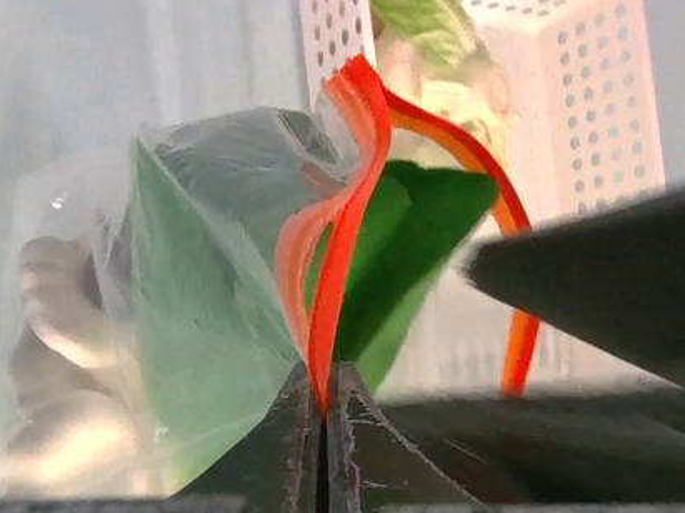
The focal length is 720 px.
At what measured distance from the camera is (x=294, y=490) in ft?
0.264

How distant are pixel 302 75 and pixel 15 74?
157 mm

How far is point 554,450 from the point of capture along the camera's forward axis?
130mm

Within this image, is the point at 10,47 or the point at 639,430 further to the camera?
the point at 10,47

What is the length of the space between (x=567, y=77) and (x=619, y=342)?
1.096 feet

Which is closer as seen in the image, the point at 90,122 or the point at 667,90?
the point at 90,122

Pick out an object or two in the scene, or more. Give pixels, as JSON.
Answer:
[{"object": "zipper", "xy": [345, 209]}]

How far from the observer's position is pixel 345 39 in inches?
14.86

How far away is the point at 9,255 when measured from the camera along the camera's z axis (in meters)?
0.339

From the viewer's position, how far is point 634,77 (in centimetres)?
45.7

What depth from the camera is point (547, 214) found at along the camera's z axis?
1.652 feet

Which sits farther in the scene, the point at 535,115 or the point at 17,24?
the point at 535,115

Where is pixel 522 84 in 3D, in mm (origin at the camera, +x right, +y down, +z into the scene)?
(126, -120, 509)

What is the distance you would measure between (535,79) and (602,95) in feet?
0.175

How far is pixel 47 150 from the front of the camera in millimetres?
354

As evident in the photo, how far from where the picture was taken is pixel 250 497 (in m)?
0.079

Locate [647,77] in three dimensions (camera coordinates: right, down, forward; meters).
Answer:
(0.189, -0.111, 0.451)

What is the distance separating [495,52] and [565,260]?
332mm
